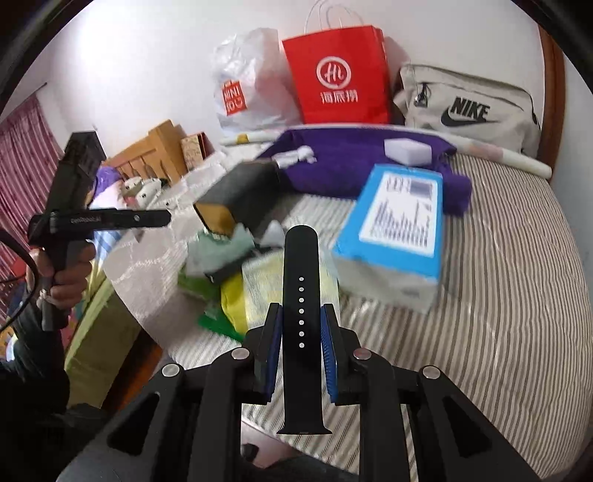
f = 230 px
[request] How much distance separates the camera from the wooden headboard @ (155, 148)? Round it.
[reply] 88 cm
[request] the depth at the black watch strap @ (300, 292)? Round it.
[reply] 13 cm
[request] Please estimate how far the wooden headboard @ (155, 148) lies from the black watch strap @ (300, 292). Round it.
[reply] 118 cm
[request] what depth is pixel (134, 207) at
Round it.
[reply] 98 cm
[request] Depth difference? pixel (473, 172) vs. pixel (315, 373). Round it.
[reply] 21 cm
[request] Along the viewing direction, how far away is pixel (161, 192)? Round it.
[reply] 112 cm
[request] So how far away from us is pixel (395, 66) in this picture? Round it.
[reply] 41 cm
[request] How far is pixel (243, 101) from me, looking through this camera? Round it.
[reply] 49 cm
